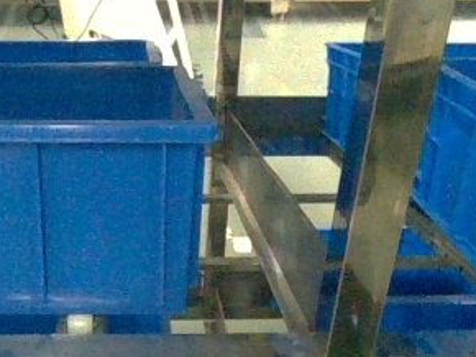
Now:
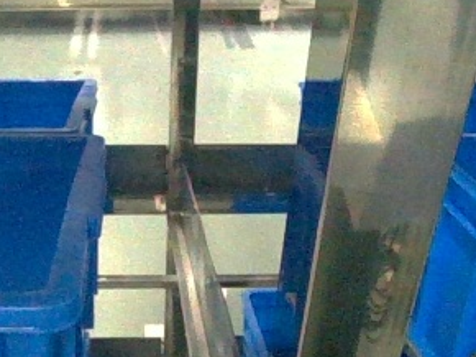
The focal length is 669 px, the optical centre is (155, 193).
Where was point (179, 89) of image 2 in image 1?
[225, 47]
